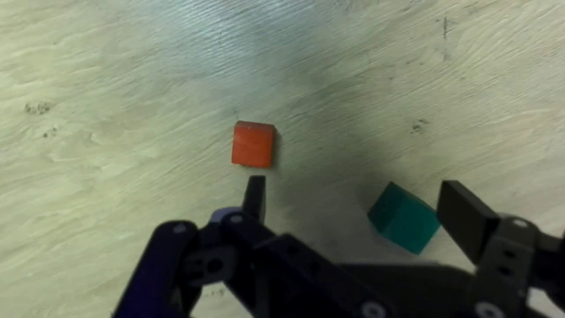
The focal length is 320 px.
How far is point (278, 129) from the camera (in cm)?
35.5
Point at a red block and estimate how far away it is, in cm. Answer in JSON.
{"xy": [252, 144], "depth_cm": 32.3}
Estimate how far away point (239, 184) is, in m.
0.366
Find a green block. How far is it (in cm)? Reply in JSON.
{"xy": [404, 218], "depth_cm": 33.0}
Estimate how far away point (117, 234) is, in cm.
37.1
